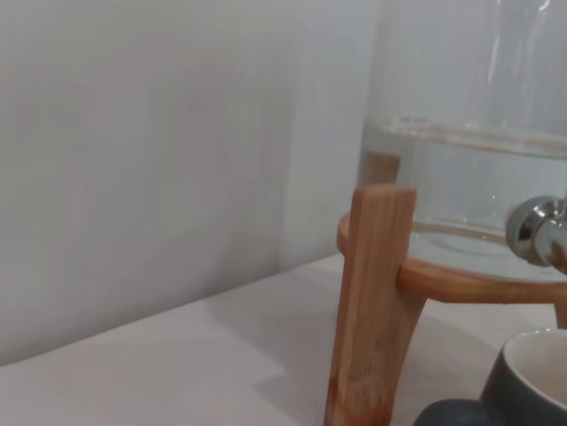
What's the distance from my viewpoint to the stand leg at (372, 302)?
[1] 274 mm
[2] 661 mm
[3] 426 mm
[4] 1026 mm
[1] 274 mm
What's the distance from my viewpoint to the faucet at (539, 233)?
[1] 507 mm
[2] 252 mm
[2] 252 mm
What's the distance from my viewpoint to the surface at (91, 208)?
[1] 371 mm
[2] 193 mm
[1] 371 mm
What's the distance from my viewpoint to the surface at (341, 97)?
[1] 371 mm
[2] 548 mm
[2] 548 mm
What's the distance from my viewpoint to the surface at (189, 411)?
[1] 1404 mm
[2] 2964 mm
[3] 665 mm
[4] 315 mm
[4] 315 mm
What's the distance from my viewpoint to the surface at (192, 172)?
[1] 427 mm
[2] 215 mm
[1] 427 mm
